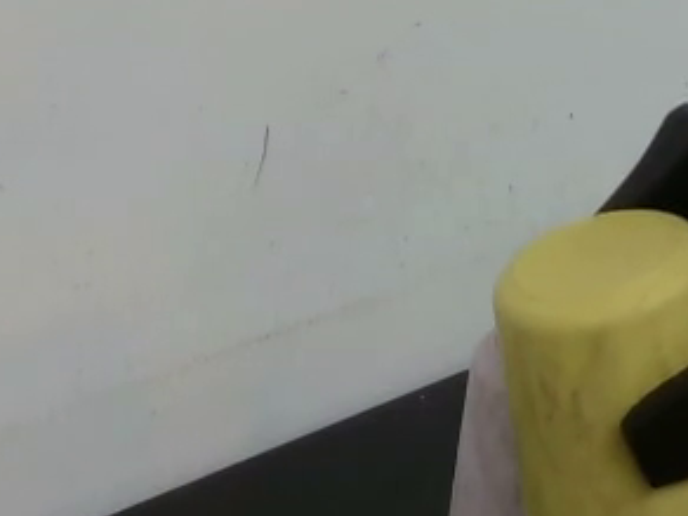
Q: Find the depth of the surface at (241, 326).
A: 65.3 cm
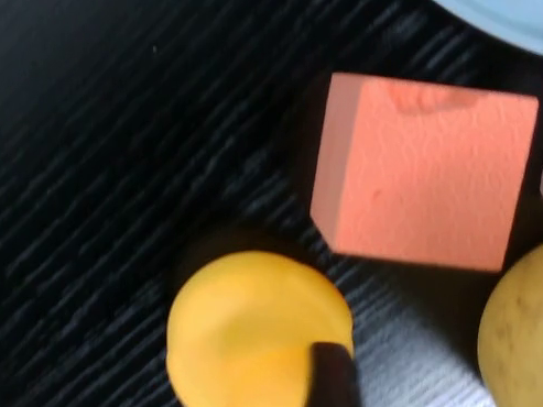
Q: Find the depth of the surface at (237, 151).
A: 16.6 cm
